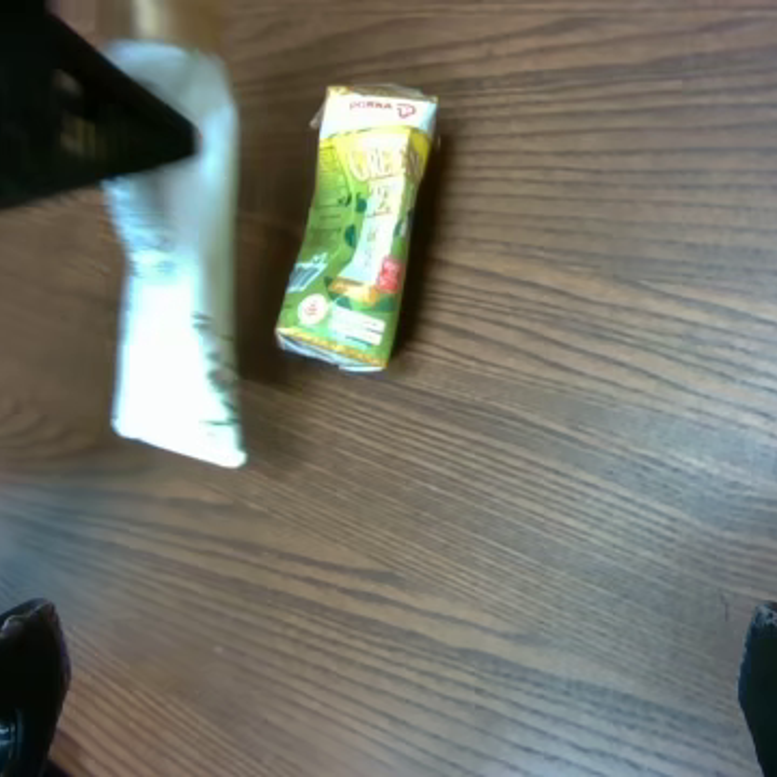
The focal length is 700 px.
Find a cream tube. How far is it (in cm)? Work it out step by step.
Pixel: (173, 203)
Opposite edges: (168, 45), (179, 453)
Size in pixels = sqrt((179 - 168)**2 + (453 - 45)**2) = 408 px
Real size ~ 18.9 cm
Depth = focal length * real size / size in pixels = 700 * 18.9 / 408 = 32.4 cm
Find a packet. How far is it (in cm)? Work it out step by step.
Pixel: (342, 309)
Opposite edges: (329, 362), (386, 87)
Size in pixels = sqrt((386 - 329)**2 + (362 - 87)**2) = 281 px
Real size ~ 13.2 cm
Depth = focal length * real size / size in pixels = 700 * 13.2 / 281 = 32.9 cm
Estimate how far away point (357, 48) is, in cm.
39.5
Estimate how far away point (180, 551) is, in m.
0.414
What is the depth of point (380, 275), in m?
0.320
